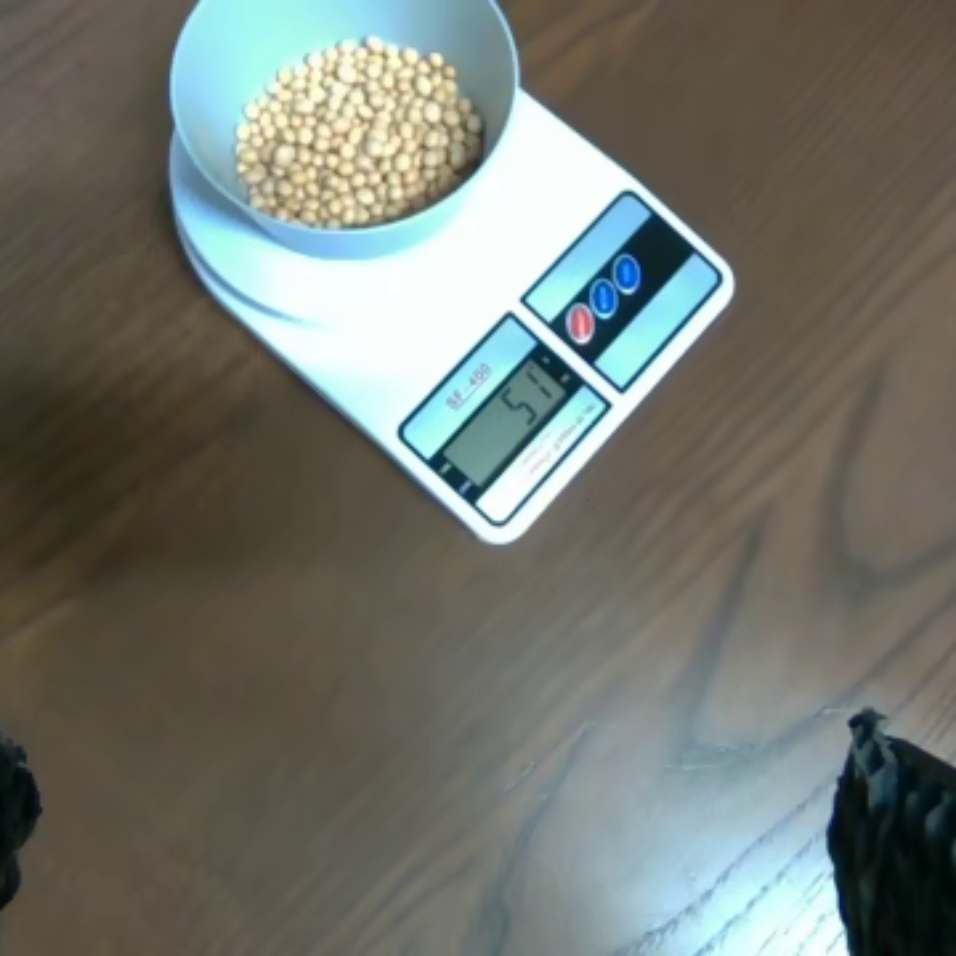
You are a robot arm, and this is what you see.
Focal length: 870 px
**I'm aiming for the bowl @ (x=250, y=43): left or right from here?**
Left.

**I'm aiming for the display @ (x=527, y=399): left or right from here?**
Right.

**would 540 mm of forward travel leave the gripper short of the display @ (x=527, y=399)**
No.

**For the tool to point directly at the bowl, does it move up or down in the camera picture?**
Up.

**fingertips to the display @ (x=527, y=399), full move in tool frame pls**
36 mm to the right, 49 mm down and 248 mm forward.

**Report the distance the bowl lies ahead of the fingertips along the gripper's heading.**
About 291 mm.

